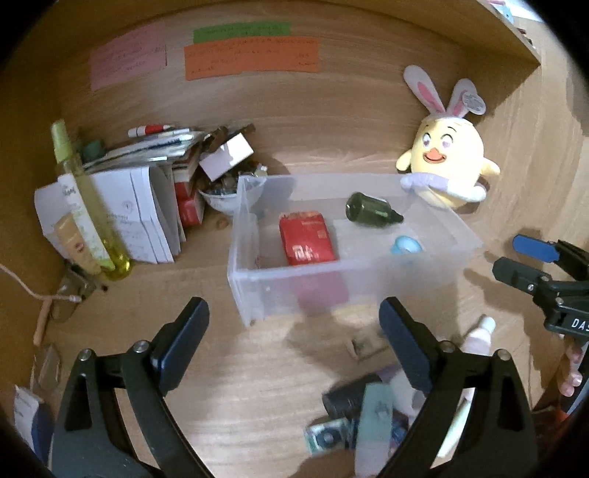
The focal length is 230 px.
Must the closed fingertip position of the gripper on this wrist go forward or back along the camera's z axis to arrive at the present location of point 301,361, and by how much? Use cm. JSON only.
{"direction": "forward", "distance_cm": 4.7}

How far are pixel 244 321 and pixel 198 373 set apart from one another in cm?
6.8

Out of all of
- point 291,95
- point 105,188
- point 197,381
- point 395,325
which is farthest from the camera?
point 291,95

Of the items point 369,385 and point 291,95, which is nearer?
point 369,385

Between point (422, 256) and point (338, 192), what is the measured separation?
16.0 cm

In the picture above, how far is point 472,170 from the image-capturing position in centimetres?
28.1

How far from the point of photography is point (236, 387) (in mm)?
157

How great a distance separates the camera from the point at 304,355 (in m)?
0.183

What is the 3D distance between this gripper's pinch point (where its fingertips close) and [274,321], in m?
0.094

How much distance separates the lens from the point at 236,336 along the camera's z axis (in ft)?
0.640

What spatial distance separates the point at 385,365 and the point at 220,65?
1.417 feet

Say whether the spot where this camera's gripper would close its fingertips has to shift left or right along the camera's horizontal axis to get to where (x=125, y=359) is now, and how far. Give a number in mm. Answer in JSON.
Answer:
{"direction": "left", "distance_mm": 59}

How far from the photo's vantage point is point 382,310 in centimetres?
10.3

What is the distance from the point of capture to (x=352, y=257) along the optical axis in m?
0.274

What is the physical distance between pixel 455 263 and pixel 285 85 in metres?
0.344

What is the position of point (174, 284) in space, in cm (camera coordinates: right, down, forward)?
(-14.3, 5.5, 24.0)

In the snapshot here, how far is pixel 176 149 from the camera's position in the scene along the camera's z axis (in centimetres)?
21.3

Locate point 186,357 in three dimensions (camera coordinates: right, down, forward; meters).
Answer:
(-0.044, 0.049, 0.075)

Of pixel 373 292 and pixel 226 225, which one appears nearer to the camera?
pixel 373 292

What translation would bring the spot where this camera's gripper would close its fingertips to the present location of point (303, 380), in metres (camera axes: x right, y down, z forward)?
(0.008, 0.085, 0.034)

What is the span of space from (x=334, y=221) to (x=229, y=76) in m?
0.279

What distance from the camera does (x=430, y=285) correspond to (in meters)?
0.224

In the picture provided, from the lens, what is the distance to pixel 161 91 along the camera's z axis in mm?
252

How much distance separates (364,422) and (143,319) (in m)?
0.233

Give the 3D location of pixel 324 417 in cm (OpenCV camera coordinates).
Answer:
(2.4, 14.3, 13.7)

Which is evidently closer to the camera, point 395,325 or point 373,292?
point 395,325

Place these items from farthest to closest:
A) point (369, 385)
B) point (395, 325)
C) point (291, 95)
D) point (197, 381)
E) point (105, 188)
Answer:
point (291, 95)
point (105, 188)
point (197, 381)
point (369, 385)
point (395, 325)
